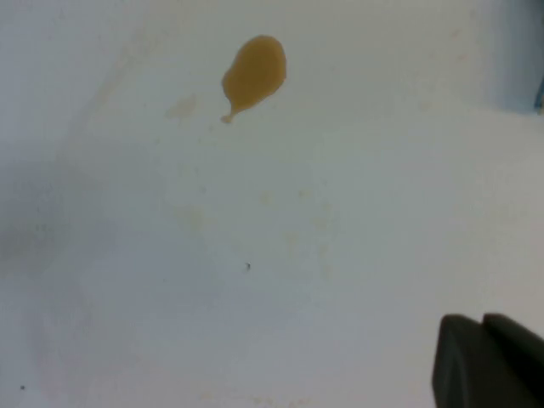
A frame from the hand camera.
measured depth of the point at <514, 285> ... 29.0 centimeters.
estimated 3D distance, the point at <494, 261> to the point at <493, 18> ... 15.0 centimeters.
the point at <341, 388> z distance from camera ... 32.4 centimeters.
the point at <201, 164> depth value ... 38.5 centimeters.
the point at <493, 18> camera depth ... 31.9 centimeters.
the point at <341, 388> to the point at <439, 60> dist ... 21.9 centimeters.
